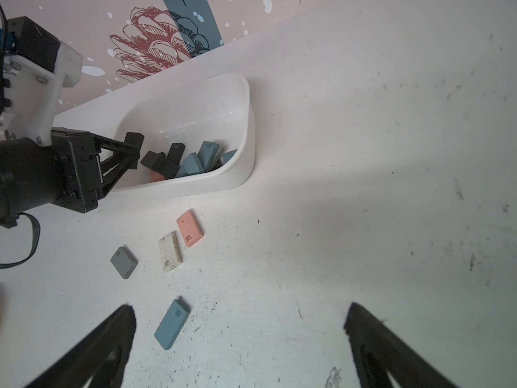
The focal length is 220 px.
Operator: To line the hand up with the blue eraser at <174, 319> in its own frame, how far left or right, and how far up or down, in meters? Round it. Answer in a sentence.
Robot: To line the gripper up with the blue eraser at <174, 319> in its own frame, it should move 0.08 meters to the left and 0.16 meters down.
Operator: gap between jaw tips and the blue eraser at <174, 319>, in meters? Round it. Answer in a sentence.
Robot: From the end effector fingertips to the blue eraser at <174, 319> it is 0.21 meters.
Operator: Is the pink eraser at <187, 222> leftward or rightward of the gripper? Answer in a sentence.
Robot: To bring the tool in line with the pink eraser at <187, 222>, nudge it left.
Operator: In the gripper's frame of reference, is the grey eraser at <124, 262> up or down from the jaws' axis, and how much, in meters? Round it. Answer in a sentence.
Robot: The up/down offset of the grey eraser at <124, 262> from the tool axis, in gripper coordinates, is 0.15 meters down.
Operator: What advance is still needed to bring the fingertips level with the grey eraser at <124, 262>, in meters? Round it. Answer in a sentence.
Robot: Ignoring sideways offset, the grey eraser at <124, 262> is ahead of the fingertips along the tool axis by 0.19 meters.
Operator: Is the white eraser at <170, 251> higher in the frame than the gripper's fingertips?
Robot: Yes.
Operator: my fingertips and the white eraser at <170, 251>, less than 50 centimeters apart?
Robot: Yes
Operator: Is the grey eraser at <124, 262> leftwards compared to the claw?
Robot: Yes
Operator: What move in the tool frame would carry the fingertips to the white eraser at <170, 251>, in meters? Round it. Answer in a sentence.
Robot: Measured from the fingertips in the gripper frame, the white eraser at <170, 251> lies 0.10 meters to the left, 0.12 meters down and 0.17 meters forward.
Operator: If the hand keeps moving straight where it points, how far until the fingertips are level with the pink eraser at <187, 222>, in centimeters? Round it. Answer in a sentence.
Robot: Looking down the gripper's axis, the fingertips are behind the pink eraser at <187, 222> by 20 centimeters.
